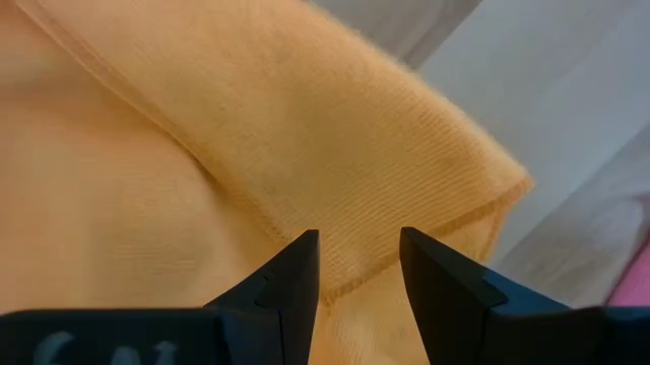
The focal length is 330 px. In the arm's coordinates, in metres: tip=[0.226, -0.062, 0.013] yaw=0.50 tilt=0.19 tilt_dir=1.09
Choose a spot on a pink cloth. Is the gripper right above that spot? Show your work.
Pink cloth: pixel (631, 295)
Spot straight below the gripper: (348, 225)
Gap right in the picture: about 0.140 m
Gap up in the picture: about -0.044 m
Picture right, in the arm's axes = (cos(yaw), sin(yaw)) = (cos(0.50), sin(0.50)) = (0.878, 0.479)
Picture up, in the arm's axes = (-sin(yaw), cos(yaw)) = (-0.479, 0.878)
Move = gap right * picture right + gap up * picture up = 0.140 * (0.878, 0.479) + (-0.044) * (-0.479, 0.878) = (0.144, 0.028) m
New position = tip + move = (0.226, -0.062) + (0.144, 0.028) = (0.370, -0.034) m
Distance to move = sqrt(0.144^2 + 0.028^2) = 0.147 m
Lined up (within 0.02 m)? 0.147 >= 0.02, so no
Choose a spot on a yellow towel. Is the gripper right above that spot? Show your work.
Yellow towel: pixel (215, 128)
Spot straight below the gripper: (348, 225)
Gap right in the picture: about -0.047 m
Gap up in the picture: about 0.037 m
Picture right, in the arm's axes = (cos(yaw), sin(yaw)) = (cos(0.50), sin(0.50)) = (0.878, 0.479)
Picture up, in the arm's axes = (-sin(yaw), cos(yaw)) = (-0.479, 0.878)
Move = gap right * picture right + gap up * picture up = -0.047 * (0.878, 0.479) + 0.037 * (-0.479, 0.878) = (-0.059, 0.010) m
New position = tip + move = (0.226, -0.062) + (-0.059, 0.010) = (0.167, -0.052) m
Distance to move = sqrt((-0.059)^2 + 0.010^2) = 0.060 m
Lined up (within 0.02 m)? 0.060 >= 0.02, so no
